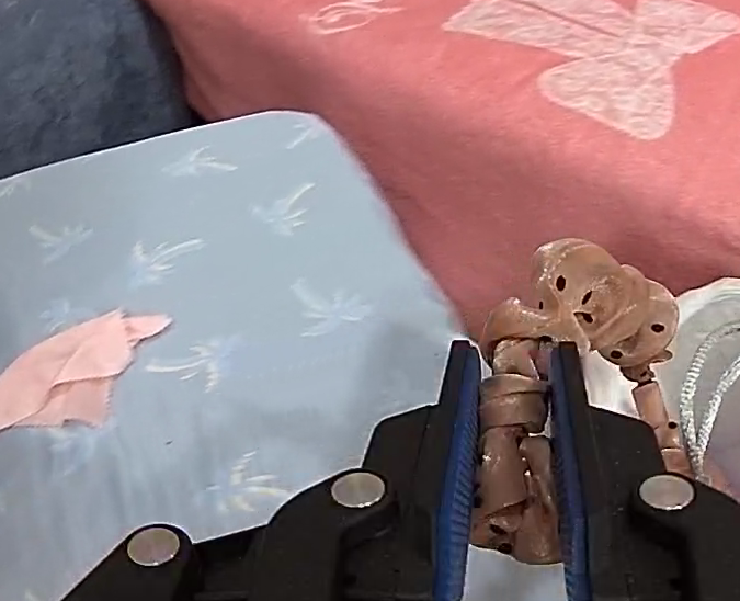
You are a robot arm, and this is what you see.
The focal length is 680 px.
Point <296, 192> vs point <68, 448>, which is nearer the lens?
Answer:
Between point <296, 192> and point <68, 448>, the one more in the foreground is point <68, 448>.
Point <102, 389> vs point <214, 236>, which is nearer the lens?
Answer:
Between point <102, 389> and point <214, 236>, the one more in the foreground is point <102, 389>.
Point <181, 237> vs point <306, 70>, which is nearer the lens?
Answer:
Between point <181, 237> and point <306, 70>, the one more in the foreground is point <181, 237>.
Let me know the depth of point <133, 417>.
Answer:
The range from the camera to point <133, 417> is 357 millimeters.
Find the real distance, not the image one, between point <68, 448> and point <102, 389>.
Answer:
In the real scene, point <68, 448> and point <102, 389> are separated by 40 millimeters, point to point.
